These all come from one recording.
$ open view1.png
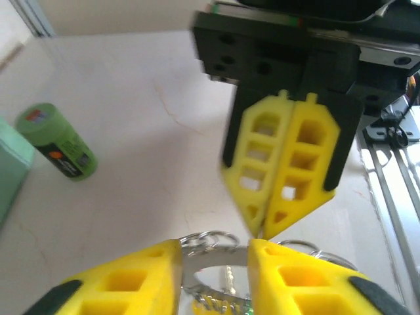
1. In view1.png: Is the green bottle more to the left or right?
left
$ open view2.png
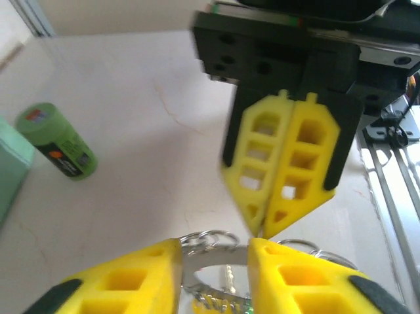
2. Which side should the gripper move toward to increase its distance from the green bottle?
right
